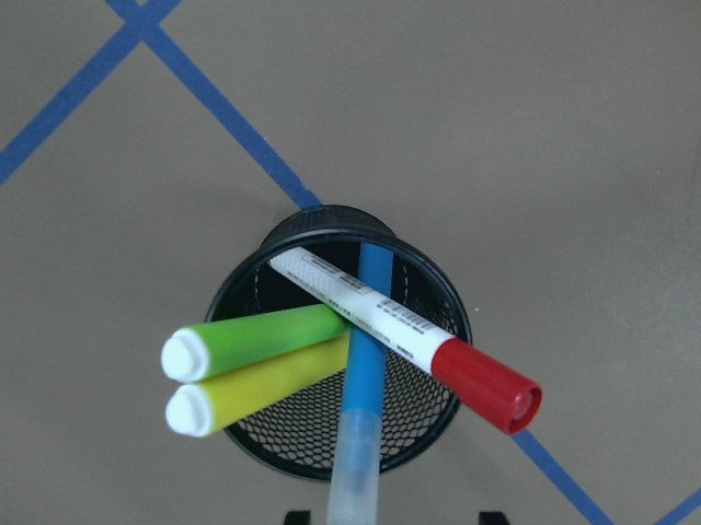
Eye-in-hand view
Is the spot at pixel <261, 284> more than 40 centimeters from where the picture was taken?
Nope.
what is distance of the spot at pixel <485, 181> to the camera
The spot at pixel <485, 181> sits 25.0 centimeters from the camera.
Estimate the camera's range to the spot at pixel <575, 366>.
Looking through the camera, the spot at pixel <575, 366> is about 27.4 centimeters away.
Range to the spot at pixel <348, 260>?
The scene depth at the spot at pixel <348, 260> is 24.8 centimeters.
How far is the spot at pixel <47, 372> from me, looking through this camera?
The depth of the spot at pixel <47, 372> is 25.7 centimeters.
